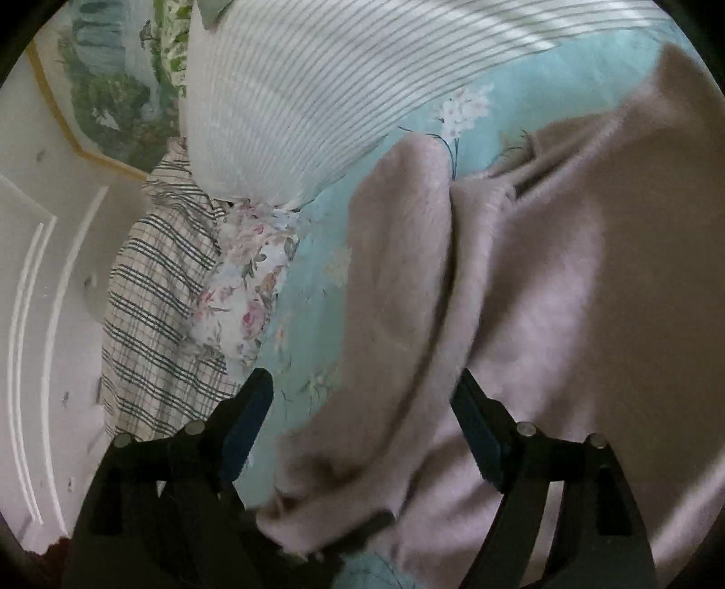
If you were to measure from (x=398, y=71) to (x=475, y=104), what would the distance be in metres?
0.093

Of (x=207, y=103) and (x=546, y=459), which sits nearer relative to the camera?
(x=546, y=459)

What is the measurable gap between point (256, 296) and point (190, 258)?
0.814ft

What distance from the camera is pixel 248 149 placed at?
1.352 feet

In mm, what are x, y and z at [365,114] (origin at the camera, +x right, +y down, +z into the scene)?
(8, -231, 293)

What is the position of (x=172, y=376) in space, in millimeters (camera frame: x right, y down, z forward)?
(-474, 196, 576)

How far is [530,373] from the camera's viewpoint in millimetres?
113

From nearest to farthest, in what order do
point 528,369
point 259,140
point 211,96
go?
point 528,369 → point 211,96 → point 259,140

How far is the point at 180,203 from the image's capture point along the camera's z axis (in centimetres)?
63.0

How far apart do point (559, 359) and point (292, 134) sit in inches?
16.55

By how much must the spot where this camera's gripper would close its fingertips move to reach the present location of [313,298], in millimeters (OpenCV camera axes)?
(-71, -38, 293)

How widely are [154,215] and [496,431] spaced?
83.2 centimetres

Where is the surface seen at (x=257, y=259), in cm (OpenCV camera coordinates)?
(-23.3, -9.2, 60.5)

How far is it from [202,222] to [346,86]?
23.48 inches

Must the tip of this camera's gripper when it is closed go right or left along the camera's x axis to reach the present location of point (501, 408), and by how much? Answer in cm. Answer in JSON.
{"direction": "right", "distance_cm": 4.8}

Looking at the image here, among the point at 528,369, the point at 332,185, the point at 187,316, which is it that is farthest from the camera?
the point at 187,316

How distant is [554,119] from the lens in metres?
0.132

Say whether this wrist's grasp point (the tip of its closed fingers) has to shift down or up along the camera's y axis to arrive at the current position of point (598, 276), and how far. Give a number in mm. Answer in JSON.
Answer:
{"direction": "up", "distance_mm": 47}

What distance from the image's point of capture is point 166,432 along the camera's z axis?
1.723 ft

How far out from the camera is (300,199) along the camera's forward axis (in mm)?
550

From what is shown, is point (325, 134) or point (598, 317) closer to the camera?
point (598, 317)

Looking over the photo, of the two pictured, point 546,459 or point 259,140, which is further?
point 259,140

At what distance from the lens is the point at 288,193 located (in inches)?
21.08

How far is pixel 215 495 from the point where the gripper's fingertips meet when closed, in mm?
89

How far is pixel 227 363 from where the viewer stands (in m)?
0.645

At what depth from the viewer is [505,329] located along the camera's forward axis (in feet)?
0.397

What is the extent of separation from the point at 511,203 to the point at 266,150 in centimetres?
41.4
